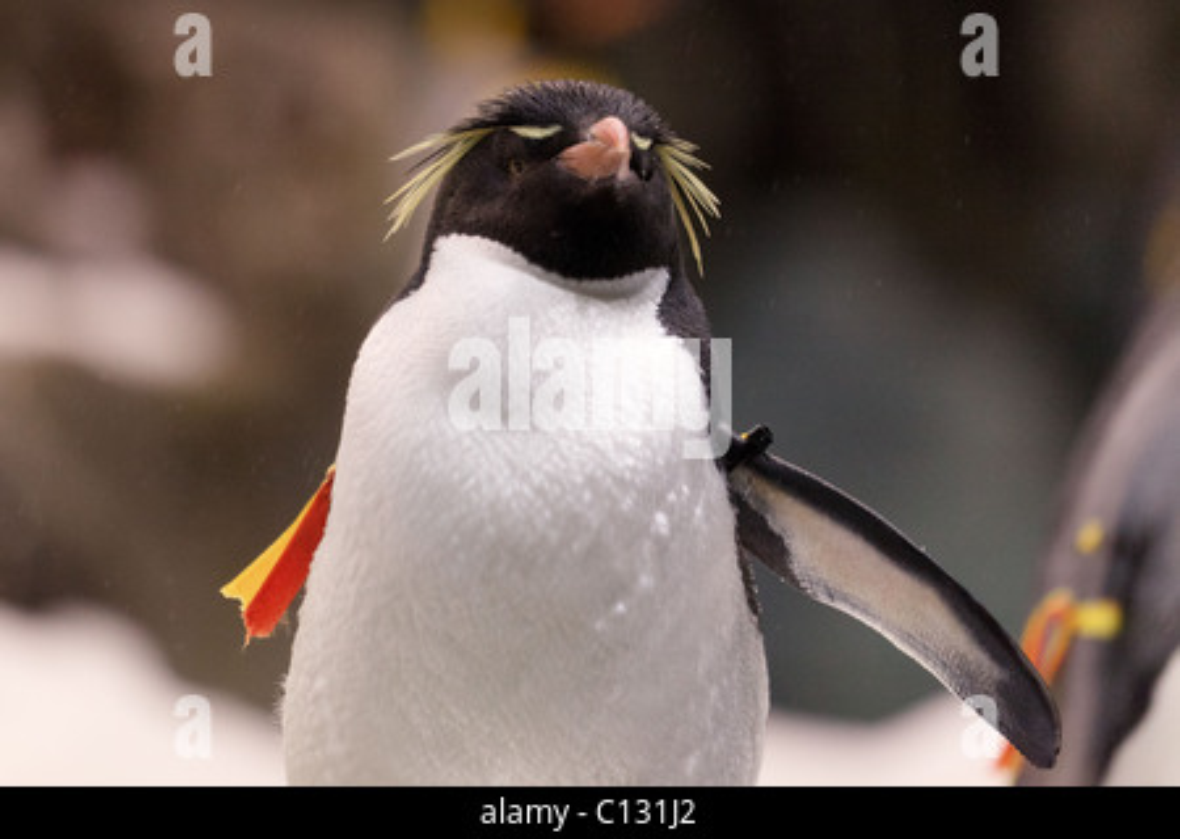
In this picture, how far from the camera is the penguin seen at (570, 499) (cm)?
Answer: About 98.6 centimetres.
22 centimetres: is the penguin seen at (570, 499) wider than that?
Answer: Yes.
